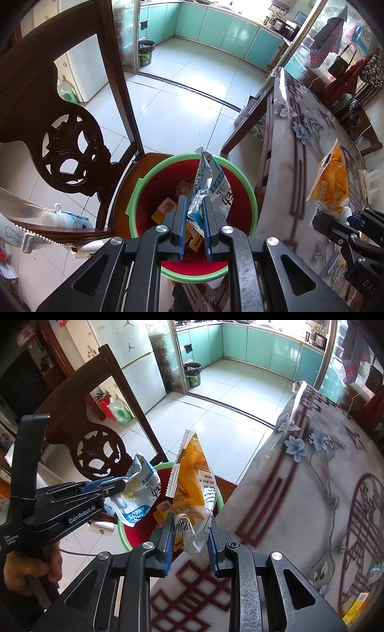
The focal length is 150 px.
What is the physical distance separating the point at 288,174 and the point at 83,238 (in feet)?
1.553

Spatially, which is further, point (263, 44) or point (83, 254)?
point (263, 44)

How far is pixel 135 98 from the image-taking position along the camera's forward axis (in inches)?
46.05

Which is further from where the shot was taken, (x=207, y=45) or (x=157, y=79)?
(x=207, y=45)

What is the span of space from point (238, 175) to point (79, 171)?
332 millimetres

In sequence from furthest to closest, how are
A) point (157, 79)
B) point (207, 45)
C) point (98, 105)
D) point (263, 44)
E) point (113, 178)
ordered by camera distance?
point (207, 45), point (263, 44), point (157, 79), point (98, 105), point (113, 178)

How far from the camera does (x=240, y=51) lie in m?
1.818

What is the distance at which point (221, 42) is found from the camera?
71.01 inches

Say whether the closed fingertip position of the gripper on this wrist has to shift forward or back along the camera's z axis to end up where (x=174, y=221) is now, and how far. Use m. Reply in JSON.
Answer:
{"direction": "back", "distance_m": 0.045}

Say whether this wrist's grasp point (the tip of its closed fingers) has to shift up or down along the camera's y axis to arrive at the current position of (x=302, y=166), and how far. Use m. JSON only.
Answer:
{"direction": "up", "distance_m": 0.027}

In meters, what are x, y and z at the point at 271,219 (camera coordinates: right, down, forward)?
(0.129, 0.093, 0.204)

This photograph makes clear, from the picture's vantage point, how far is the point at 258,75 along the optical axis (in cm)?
182.6

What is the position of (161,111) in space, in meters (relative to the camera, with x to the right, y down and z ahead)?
(-0.253, -0.419, 1.164)

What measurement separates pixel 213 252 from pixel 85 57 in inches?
55.06

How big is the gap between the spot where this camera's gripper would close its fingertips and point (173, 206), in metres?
0.247

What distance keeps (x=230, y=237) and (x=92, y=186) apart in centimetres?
34.7

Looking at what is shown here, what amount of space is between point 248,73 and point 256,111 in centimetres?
156.9

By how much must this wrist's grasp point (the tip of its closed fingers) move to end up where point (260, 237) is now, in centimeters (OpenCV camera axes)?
(10.8, 8.6, 6.6)

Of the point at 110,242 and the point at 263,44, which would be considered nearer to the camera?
the point at 110,242

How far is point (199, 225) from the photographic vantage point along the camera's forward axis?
0.362 feet

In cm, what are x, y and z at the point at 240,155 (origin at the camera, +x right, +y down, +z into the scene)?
(38.5, -5.4, 114.8)

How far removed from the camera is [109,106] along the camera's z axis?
3.570 feet

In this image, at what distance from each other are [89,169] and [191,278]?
303mm

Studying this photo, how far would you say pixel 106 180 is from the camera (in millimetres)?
354

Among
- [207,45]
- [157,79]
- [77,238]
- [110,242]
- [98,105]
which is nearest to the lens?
[110,242]

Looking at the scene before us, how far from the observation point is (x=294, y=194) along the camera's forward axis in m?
0.216

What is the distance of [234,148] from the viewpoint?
1164mm
